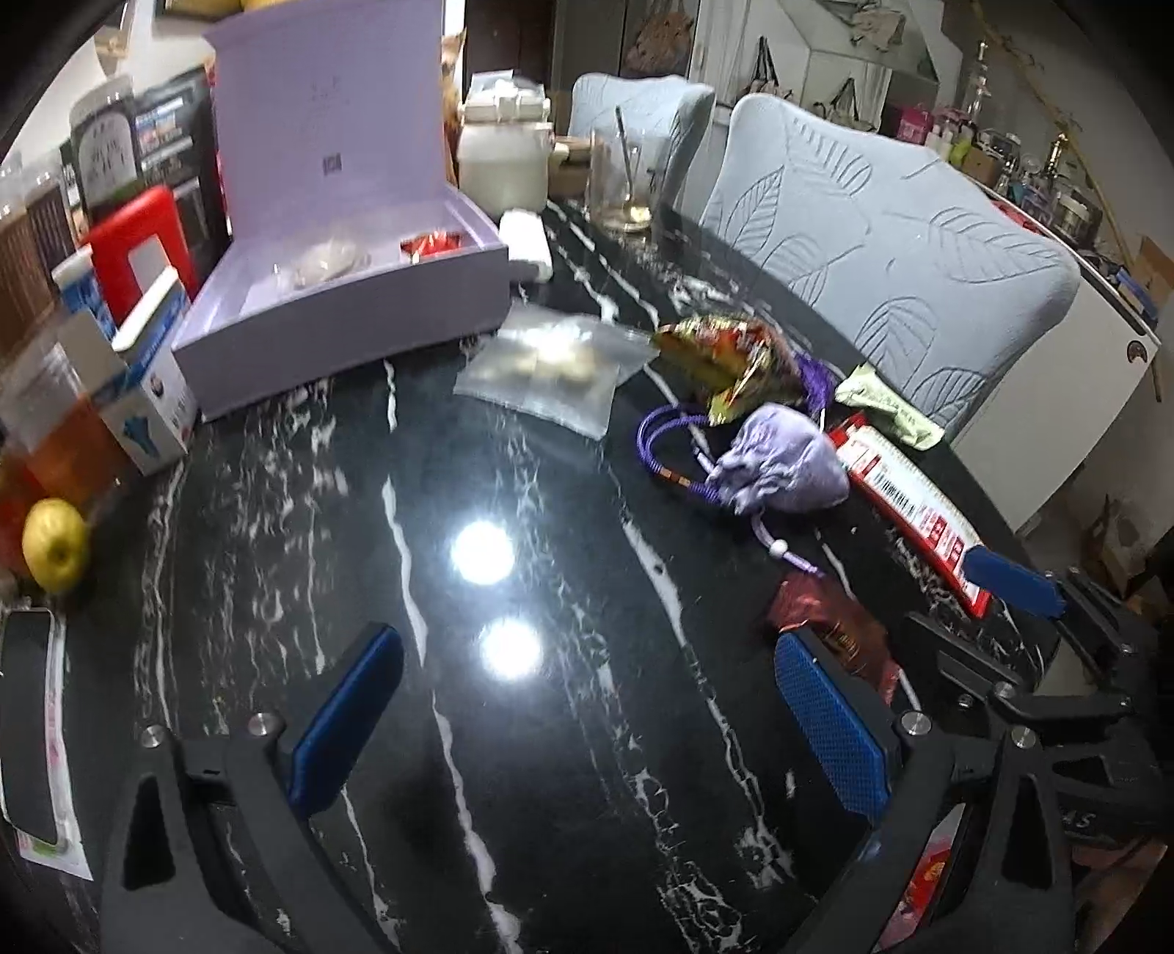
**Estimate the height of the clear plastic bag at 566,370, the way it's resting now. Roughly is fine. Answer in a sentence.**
I'd say 4 cm.

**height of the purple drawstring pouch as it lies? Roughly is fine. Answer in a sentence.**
It's 4 cm tall.

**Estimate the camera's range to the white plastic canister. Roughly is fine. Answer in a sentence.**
It's roughly 33 cm from the lens.

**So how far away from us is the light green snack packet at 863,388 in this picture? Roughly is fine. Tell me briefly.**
26 cm, roughly.

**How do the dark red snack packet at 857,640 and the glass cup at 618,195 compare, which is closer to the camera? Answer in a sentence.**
The closer one is the dark red snack packet.

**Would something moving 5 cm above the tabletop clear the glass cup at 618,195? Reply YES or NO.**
NO

